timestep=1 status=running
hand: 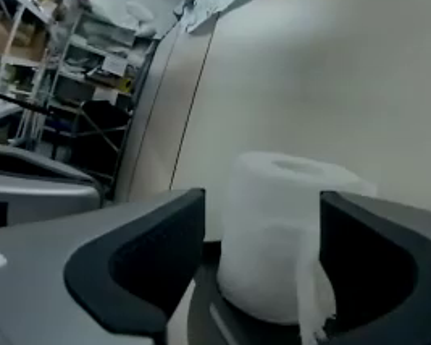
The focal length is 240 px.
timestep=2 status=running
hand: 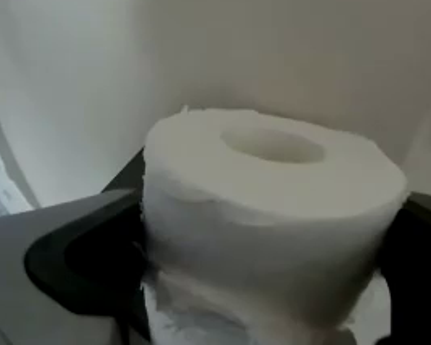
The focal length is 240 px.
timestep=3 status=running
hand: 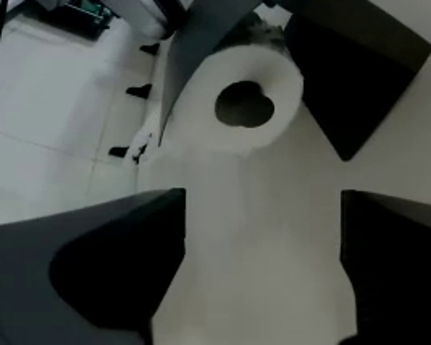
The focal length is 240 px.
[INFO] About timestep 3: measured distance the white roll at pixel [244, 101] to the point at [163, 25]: 0.105 m
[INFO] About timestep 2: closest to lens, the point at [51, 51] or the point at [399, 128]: the point at [399, 128]
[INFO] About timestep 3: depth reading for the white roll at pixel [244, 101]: 0.155 m
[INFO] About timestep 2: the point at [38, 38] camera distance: 0.176 m
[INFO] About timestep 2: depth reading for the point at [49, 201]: 0.446 m
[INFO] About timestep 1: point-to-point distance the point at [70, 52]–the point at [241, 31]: 3.193 m
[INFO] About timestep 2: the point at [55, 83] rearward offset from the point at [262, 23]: 0.103 m
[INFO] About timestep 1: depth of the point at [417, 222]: 0.071 m
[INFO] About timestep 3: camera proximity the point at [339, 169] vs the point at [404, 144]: the point at [404, 144]
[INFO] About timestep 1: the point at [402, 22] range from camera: 0.141 m
